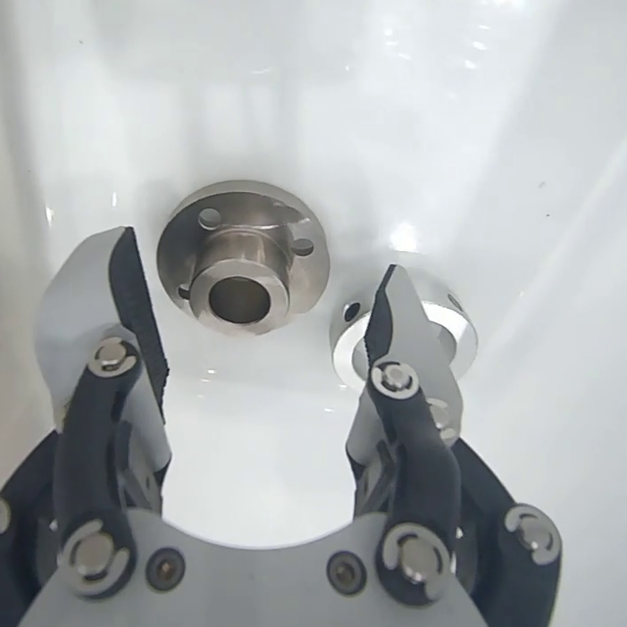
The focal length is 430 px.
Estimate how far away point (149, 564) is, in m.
0.059
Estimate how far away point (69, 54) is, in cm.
10.9
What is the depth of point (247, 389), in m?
0.184
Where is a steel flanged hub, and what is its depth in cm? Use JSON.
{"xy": [243, 269], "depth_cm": 11.8}
